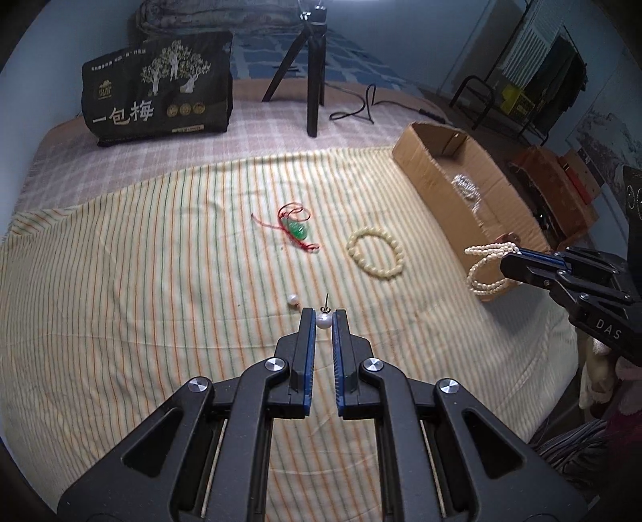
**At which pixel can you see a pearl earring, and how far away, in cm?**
<323, 320>, 11.7 cm

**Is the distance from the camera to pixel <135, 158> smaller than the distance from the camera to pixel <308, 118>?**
yes

